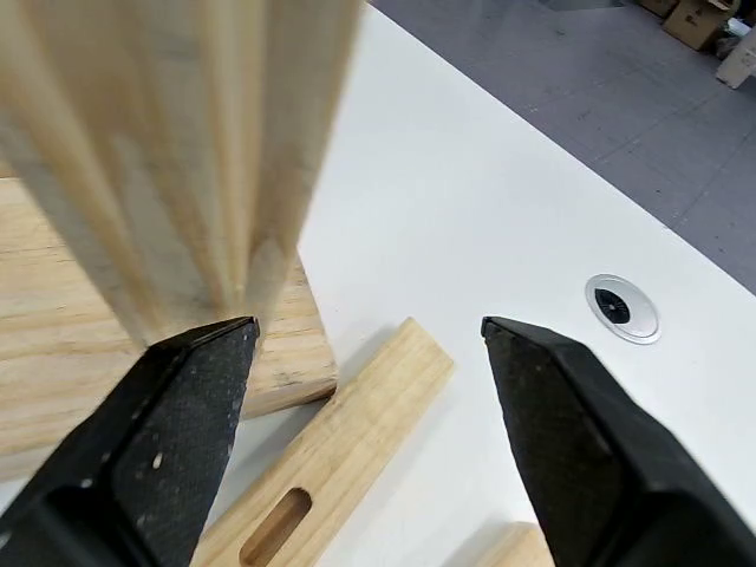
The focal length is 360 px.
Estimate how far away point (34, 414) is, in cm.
12.4
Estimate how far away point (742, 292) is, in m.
0.301
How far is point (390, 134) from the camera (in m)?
0.307
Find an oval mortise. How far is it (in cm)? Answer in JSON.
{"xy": [268, 538], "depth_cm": 13.4}
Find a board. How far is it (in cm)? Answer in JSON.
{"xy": [66, 351], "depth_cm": 13.7}
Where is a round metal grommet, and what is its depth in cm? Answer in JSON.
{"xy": [620, 306], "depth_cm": 26.0}
